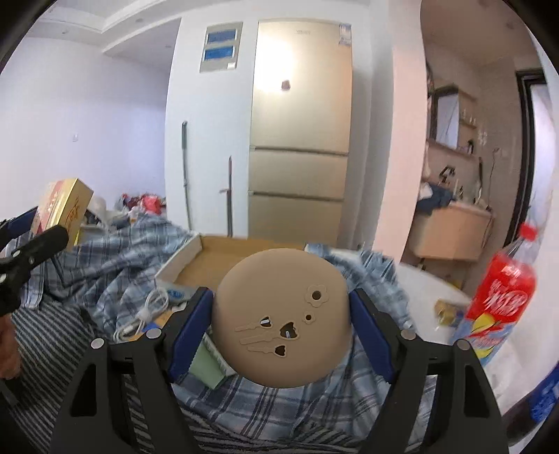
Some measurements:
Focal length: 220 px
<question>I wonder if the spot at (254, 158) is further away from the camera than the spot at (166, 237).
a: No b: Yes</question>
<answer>b</answer>
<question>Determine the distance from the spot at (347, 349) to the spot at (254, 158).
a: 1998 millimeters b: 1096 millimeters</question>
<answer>b</answer>
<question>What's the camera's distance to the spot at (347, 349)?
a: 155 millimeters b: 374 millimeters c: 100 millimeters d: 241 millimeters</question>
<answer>c</answer>
